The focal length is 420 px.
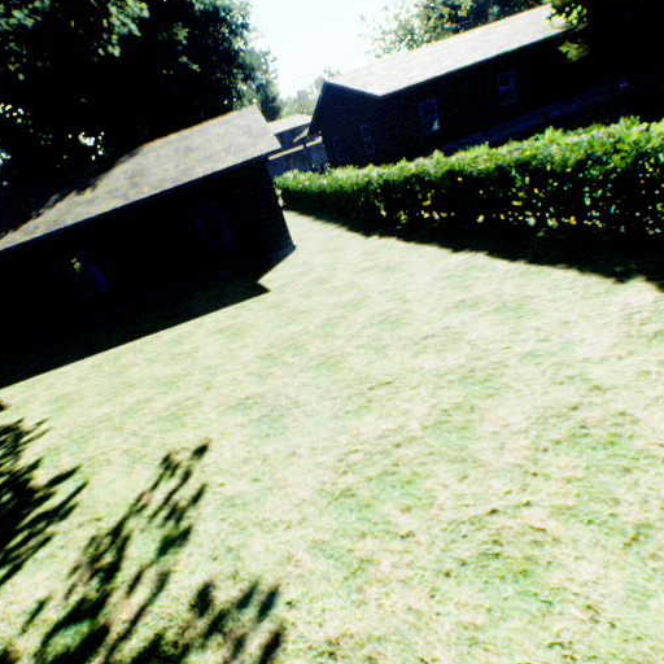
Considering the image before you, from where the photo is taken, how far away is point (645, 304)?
5637 millimetres

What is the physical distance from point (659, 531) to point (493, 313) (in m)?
3.92

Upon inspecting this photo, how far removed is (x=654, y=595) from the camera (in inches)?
108

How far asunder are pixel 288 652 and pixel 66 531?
137 inches

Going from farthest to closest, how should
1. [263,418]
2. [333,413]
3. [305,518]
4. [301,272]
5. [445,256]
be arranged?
[301,272]
[445,256]
[263,418]
[333,413]
[305,518]

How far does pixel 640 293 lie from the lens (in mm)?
5897

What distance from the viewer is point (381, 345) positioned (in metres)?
6.76

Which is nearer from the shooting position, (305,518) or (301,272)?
(305,518)

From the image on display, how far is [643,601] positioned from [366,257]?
9.90m

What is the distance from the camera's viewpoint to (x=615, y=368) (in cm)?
470

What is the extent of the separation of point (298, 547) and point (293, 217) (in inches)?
932

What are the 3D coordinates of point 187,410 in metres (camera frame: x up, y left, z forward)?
(-1.29, 2.41, 6.74)

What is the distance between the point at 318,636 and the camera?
9.98ft

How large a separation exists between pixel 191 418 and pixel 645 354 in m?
5.98

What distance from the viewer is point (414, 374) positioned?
574 centimetres

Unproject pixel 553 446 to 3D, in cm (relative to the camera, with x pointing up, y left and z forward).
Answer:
(-104, -201, 399)

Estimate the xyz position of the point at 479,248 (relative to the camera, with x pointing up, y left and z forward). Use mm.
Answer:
(1894, -3268, 9560)

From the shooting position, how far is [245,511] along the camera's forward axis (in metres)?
4.33

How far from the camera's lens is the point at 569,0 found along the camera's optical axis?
20.1 metres

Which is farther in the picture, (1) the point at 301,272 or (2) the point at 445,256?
(1) the point at 301,272

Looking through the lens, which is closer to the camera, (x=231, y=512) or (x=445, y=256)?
(x=231, y=512)

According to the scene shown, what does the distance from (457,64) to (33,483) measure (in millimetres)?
25012

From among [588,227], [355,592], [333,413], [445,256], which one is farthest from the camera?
[445,256]
